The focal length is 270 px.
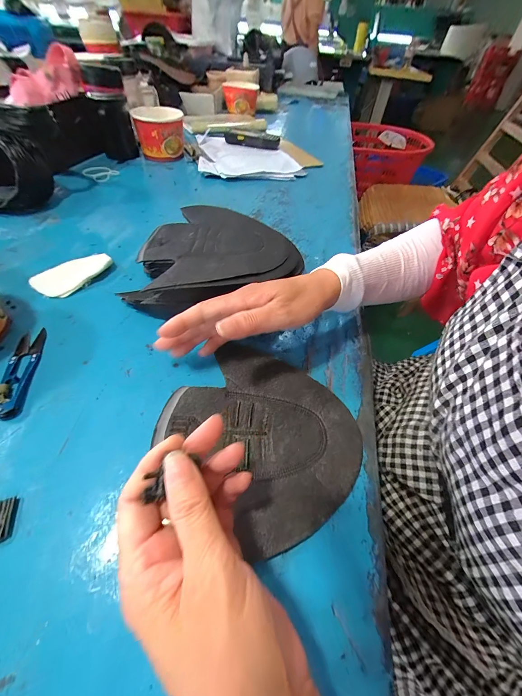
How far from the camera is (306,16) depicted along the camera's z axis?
1.57 m

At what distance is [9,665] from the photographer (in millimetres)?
152

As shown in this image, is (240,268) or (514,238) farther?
(240,268)

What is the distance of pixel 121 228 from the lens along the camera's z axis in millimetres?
456

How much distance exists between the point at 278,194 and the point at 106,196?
1.096 ft

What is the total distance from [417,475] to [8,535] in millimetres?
329

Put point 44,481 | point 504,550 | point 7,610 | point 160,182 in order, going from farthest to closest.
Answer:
1. point 160,182
2. point 44,481
3. point 7,610
4. point 504,550

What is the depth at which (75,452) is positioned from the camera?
225mm

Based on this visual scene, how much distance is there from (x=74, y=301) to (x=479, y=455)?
0.41 m

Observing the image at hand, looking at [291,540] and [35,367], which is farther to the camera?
[35,367]

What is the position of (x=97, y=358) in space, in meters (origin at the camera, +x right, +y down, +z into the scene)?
(-0.172, 0.011, 0.289)

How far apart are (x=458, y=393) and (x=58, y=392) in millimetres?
338

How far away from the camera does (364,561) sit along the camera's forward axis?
19.3cm

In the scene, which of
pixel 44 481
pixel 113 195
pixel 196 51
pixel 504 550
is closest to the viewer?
pixel 504 550

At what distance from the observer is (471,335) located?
0.20 meters

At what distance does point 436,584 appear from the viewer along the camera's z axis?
24.3 cm

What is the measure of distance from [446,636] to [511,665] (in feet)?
0.14

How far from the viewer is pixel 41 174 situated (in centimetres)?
47.8

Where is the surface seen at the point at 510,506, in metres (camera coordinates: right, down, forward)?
(0.131, 0.083, 0.144)

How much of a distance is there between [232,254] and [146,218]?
0.897 feet

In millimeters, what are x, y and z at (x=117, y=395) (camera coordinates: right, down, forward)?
(-137, 45, 263)

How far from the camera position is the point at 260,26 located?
185.3cm
